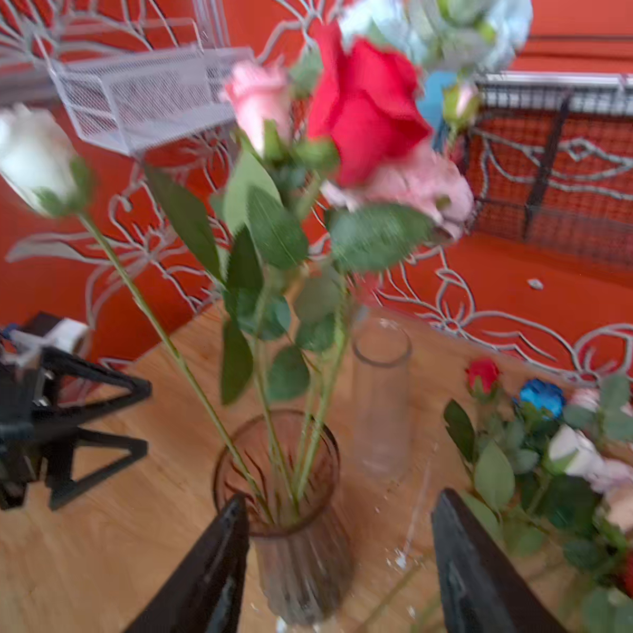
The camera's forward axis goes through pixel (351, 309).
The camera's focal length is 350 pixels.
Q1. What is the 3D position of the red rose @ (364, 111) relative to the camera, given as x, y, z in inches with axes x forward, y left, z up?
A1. [5.7, -0.3, 2.9]

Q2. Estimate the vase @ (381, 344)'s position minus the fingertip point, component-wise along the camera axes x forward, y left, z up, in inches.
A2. [11.8, -1.7, 0.4]

